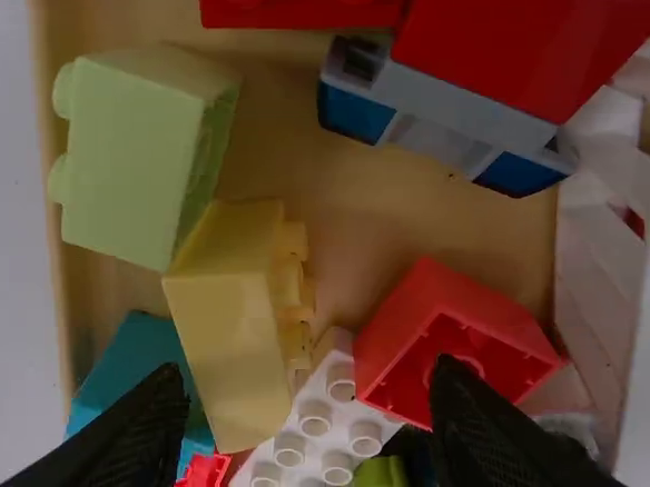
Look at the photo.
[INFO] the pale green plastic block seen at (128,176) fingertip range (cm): 6
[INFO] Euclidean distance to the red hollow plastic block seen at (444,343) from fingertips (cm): 3
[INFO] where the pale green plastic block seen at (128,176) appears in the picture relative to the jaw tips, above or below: above
